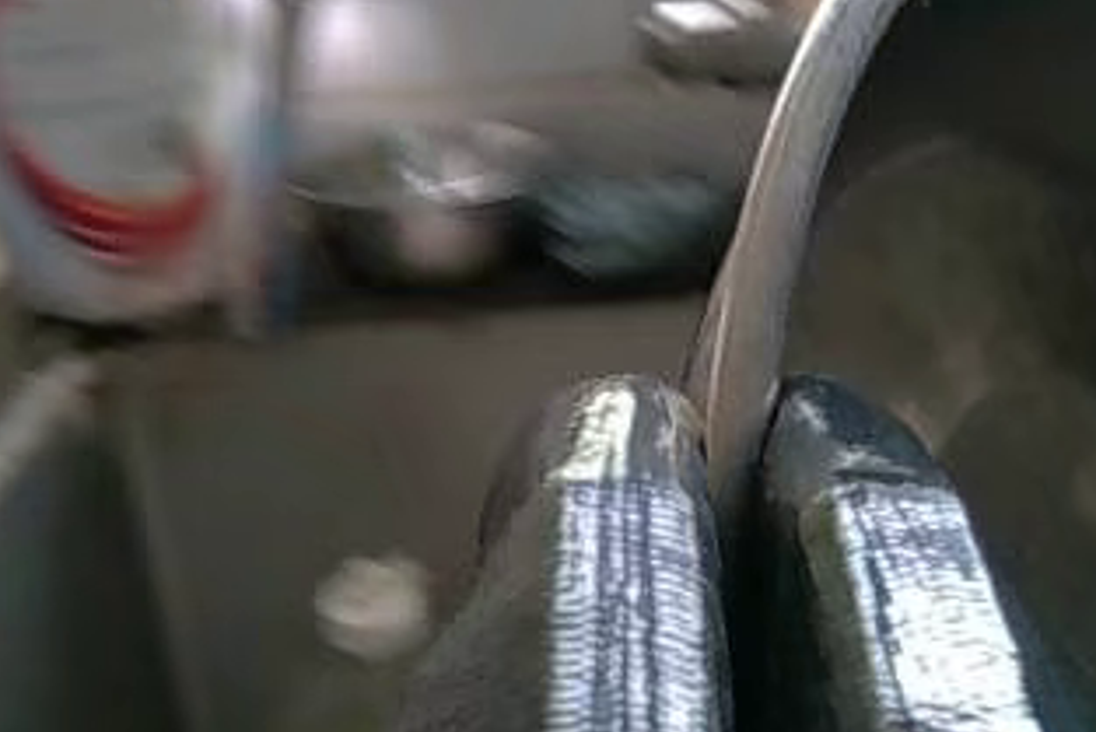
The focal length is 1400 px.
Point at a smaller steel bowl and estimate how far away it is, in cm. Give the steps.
Pixel: (421, 204)
Edges: (308, 221), (528, 198)
Span in pixels = sqrt((528 - 308)^2 + (221 - 198)^2) = 221 px
Physical span: about 7.0 cm
Distance = focal length * physical span / span in pixels = 1400 * 7.0 / 221 = 44.3 cm
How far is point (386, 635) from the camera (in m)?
0.407
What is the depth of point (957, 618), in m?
0.067
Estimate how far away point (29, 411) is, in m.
0.400
